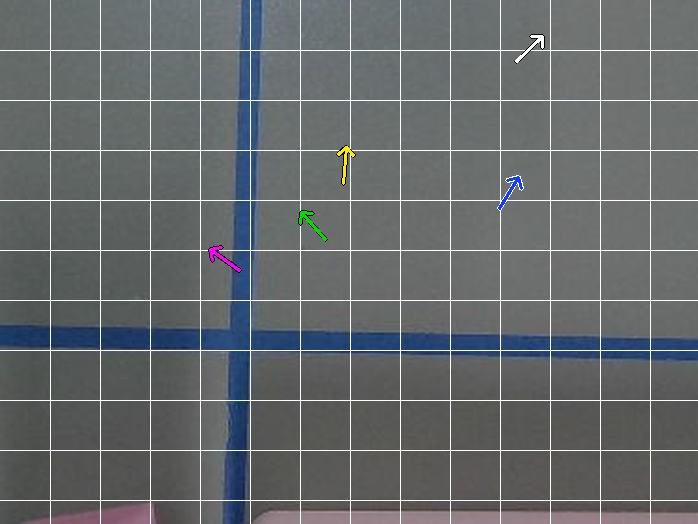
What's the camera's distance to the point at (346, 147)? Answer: About 16.4 inches from the camera.
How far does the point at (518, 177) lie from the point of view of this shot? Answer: The camera is 16.5 inches from the point at (518, 177).
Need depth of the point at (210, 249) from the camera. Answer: It's roughly 16.1 inches from the lens.
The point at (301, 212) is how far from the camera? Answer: 16.3 inches or so.
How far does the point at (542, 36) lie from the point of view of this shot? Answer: About 16.7 inches.
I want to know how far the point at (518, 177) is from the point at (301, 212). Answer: About 4.2 inches apart.
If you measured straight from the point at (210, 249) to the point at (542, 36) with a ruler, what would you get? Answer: That's roughly 7.6 inches.
